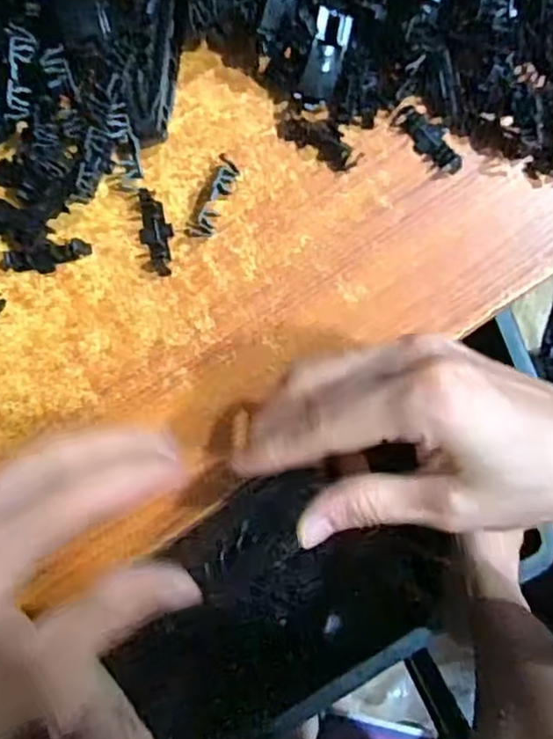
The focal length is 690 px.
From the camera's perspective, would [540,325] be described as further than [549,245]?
Yes

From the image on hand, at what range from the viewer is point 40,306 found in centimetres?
29.2

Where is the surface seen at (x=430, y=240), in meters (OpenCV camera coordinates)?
(0.067, -0.056, 0.296)

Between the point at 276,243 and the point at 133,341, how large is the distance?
0.243 ft

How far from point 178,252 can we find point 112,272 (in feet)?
0.096

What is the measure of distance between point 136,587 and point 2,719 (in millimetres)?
52

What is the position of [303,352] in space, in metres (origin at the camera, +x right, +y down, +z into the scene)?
(0.012, -0.008, 0.294)

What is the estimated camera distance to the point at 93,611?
204 millimetres

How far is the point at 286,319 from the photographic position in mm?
294

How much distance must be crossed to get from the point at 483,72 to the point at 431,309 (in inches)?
3.98

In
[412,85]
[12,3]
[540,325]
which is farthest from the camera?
[540,325]

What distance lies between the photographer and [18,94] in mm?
269

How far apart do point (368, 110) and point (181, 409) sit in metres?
0.150

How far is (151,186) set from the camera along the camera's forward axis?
0.960ft

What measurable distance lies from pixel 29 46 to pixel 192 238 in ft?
0.318

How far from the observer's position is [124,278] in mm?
294

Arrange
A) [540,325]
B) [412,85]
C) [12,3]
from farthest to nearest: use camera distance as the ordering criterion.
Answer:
[540,325], [412,85], [12,3]

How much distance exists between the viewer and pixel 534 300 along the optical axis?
80.7cm

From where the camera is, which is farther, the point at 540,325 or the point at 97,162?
the point at 540,325

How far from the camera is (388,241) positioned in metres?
0.296

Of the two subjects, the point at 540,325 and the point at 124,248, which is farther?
the point at 540,325

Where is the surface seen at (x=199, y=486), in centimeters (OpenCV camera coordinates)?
(-3.2, 4.8, 29.2)

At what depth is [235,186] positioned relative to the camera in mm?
294
